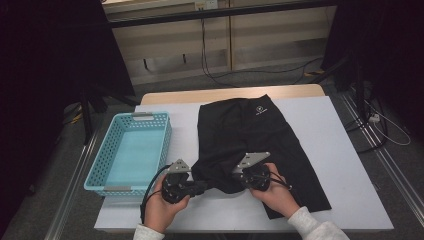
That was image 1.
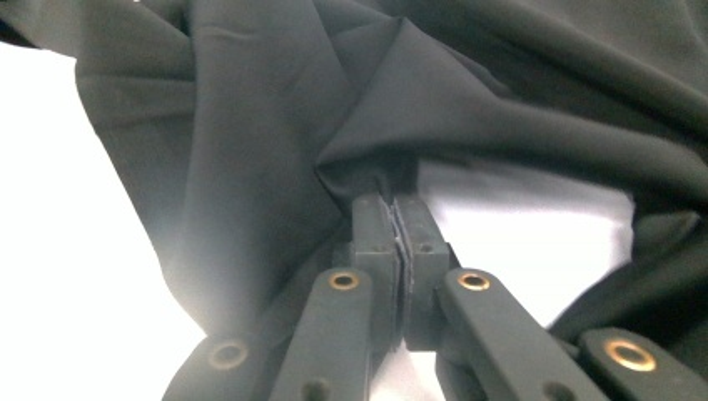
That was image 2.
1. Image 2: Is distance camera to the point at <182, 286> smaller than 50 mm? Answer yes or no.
no
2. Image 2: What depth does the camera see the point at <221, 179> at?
Approximately 107 mm.
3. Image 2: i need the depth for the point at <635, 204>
Roughly 112 mm.
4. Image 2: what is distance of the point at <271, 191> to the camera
It's about 111 mm away.
